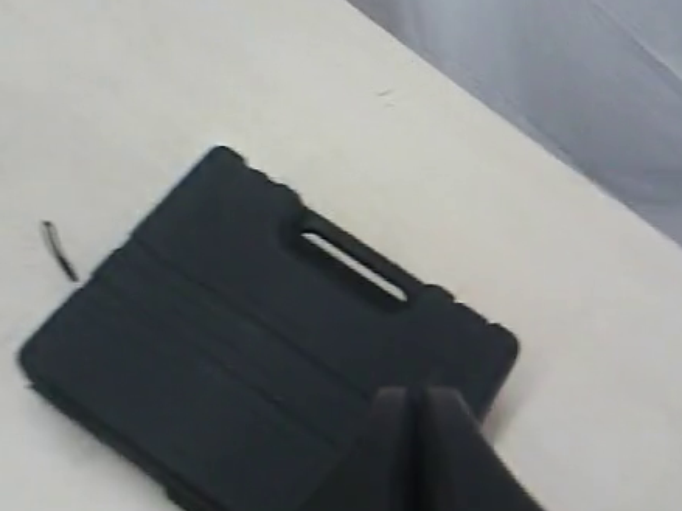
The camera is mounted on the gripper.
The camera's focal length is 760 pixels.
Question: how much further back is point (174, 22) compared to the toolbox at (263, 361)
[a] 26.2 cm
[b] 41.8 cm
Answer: [a]

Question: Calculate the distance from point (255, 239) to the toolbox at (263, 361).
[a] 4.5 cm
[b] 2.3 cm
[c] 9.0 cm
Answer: [c]

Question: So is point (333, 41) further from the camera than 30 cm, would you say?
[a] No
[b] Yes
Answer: [b]

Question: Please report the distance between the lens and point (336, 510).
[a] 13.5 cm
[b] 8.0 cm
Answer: [b]

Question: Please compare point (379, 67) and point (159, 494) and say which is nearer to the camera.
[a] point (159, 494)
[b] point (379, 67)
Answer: [a]

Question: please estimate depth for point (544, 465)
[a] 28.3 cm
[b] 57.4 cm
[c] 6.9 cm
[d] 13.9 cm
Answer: [b]

